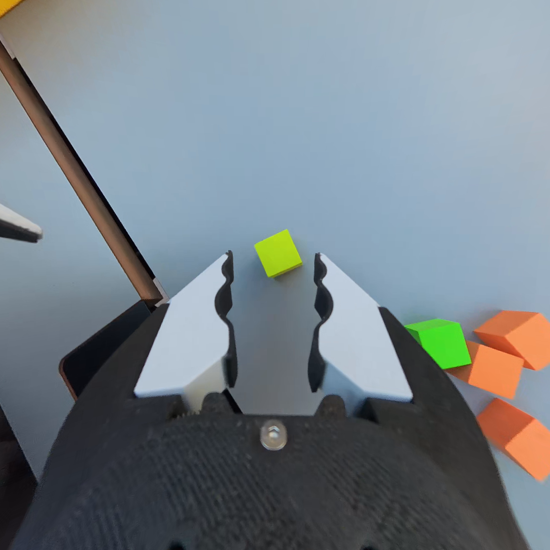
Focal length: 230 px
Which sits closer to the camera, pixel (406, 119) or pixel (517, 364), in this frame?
That would be pixel (517, 364).

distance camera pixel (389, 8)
0.191 meters, roughly.

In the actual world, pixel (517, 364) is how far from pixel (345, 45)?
They're about 0.267 meters apart.

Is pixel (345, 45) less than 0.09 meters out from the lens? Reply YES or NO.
NO

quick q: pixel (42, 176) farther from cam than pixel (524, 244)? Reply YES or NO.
YES

